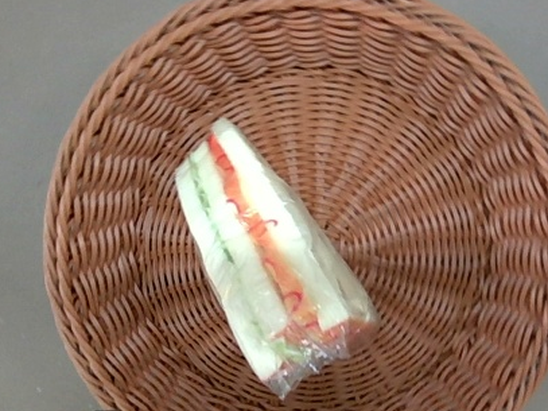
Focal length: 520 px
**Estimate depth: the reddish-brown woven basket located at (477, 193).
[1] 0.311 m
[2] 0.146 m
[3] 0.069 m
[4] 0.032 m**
1

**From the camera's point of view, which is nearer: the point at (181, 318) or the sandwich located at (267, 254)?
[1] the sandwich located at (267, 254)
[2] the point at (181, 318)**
1

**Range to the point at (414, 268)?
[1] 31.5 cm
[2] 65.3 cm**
1

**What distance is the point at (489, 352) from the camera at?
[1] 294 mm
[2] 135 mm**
1

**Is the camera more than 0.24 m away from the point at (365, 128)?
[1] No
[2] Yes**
2

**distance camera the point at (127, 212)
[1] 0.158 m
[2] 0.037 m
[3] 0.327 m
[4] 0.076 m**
3

